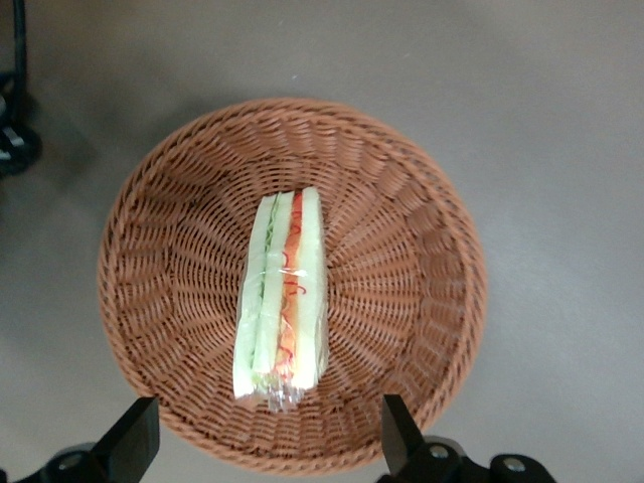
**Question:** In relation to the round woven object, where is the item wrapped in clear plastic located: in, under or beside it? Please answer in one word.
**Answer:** In

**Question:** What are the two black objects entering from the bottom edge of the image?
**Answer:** Gripper fingers

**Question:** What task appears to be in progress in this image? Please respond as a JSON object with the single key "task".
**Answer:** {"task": "picking up or placing a wrapped food item"}

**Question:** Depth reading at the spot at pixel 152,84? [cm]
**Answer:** 32.6 cm or so.

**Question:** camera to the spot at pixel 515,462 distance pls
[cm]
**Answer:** Maybe 9.9 cm.

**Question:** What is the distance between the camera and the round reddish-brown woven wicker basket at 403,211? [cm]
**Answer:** About 31.5 cm.

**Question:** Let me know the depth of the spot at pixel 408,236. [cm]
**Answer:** 32.1 cm, roughly.

